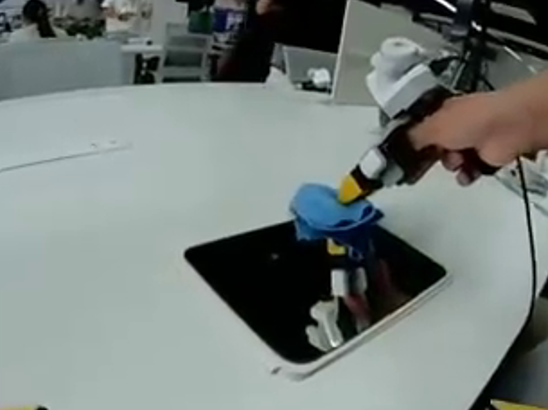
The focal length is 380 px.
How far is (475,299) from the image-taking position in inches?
14.03

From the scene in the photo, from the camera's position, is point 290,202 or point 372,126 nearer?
point 290,202

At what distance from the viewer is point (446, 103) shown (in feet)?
1.12

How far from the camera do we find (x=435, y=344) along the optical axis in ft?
0.94

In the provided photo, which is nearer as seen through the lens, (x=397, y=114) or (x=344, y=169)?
(x=397, y=114)

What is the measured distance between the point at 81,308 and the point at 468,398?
31.4 centimetres

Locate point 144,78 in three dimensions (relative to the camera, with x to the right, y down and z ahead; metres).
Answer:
(-1.110, -1.141, 3.094)

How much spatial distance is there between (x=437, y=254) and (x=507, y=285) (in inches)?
3.88

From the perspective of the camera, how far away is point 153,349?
0.25 m

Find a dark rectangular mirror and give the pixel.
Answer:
(300,288)

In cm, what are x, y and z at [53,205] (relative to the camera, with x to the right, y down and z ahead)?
(-27.1, -0.7, 41.5)

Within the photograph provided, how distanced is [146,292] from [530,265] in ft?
1.63

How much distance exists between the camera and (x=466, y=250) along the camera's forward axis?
0.45m

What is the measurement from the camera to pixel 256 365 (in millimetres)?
247

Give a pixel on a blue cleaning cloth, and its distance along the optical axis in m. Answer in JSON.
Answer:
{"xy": [318, 207], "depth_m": 0.435}

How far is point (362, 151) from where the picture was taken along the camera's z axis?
2.516 ft

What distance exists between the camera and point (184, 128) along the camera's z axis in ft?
2.52

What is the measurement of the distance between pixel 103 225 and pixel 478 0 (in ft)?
8.69

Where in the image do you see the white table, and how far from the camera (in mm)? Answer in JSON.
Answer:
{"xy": [31, 279], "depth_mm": 288}

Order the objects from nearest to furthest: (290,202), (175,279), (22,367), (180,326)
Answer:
(22,367), (180,326), (175,279), (290,202)
